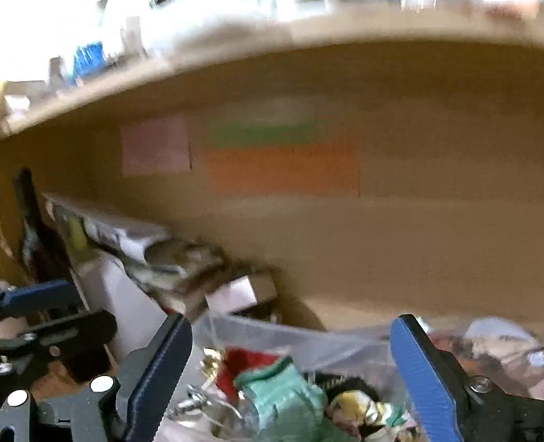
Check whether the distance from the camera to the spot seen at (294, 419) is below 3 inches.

no

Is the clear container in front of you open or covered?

Open at the top

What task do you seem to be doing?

Reaching for items in a bin

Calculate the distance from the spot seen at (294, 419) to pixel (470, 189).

11.9 inches

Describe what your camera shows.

Black gripper fingers are in front of an open clear bin of mixed items, including some green fabric, with a cluttered wooden shelf above and a stack of things to the left.

